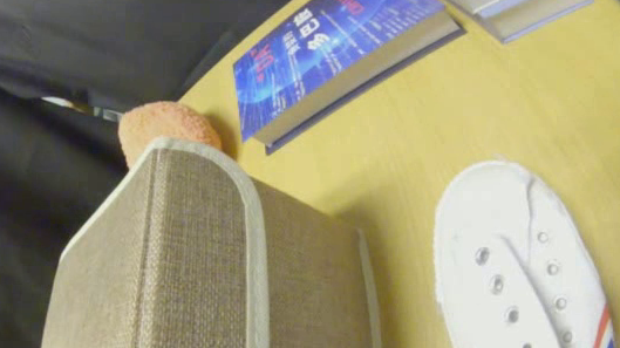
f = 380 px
[request] what is distance of the spot at pixel (x=348, y=84) to the camera
[millimetres] Reply in plain English.
[reply] Somewhere near 369 mm.
[request] Between the spot at pixel (x=195, y=309) and the spot at pixel (x=343, y=48), what's closest to the camera? Reply in plain English.
[reply] Pretty sure it's the spot at pixel (x=195, y=309).
[request] Please report the distance between the lens and the spot at pixel (x=294, y=118). [millimetres] Reply in plain English.
[reply] Around 401 mm.
[request] What's the distance from my viewpoint to the spot at pixel (x=341, y=212)? [millimetres] Reply in plain English.
[reply] It's roughly 331 mm from the lens.
[request] Looking at this photo, what's the depth of the spot at pixel (x=310, y=83)? [millimetres] Reply in plain English.
[reply] Looks like 376 mm.
[request] What's the z-distance of the spot at pixel (x=315, y=200) from the camera? [millimetres] Reply in plain English.
[reply] It's about 358 mm away.
